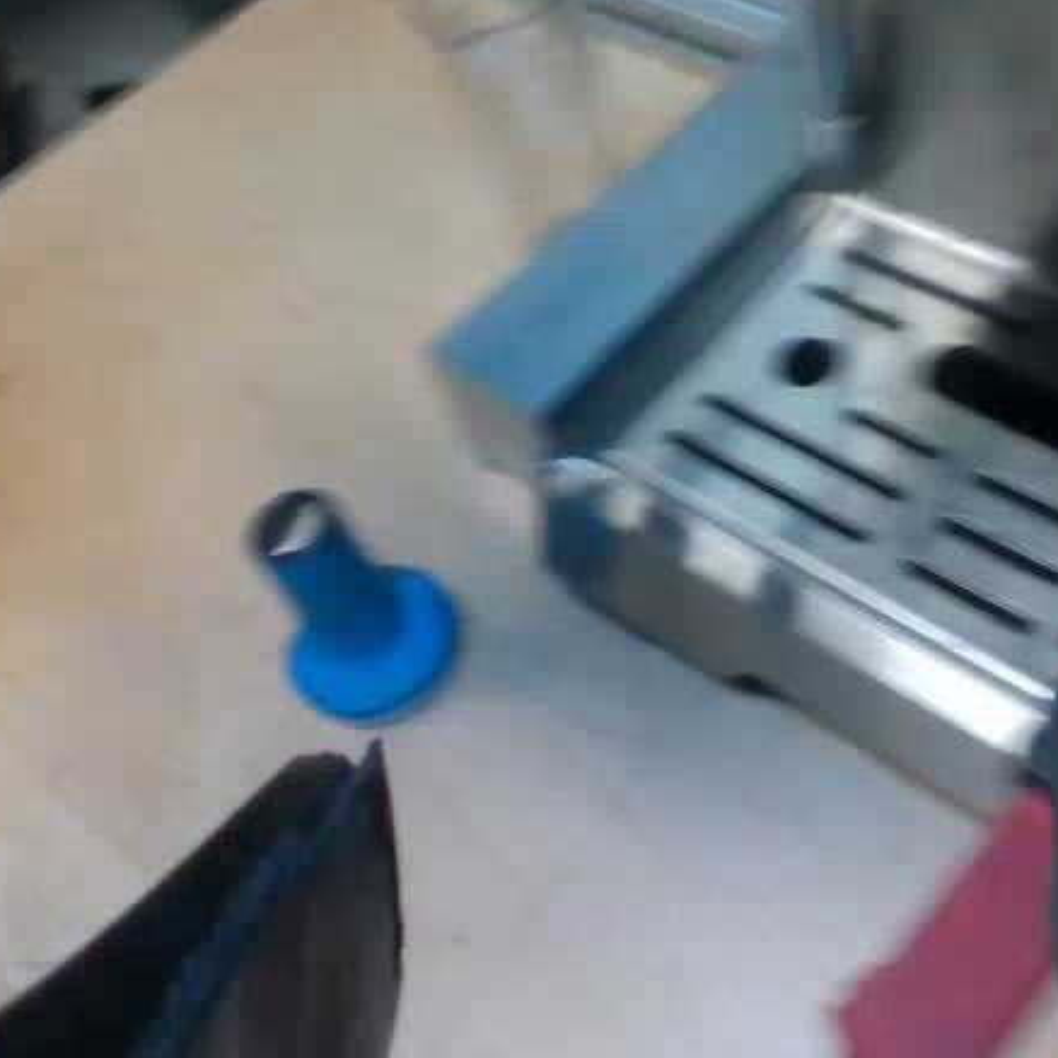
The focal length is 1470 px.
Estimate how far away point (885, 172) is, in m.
0.42
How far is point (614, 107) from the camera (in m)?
0.58
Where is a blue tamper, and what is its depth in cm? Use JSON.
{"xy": [370, 646], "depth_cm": 42.0}
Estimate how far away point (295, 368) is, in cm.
52.5
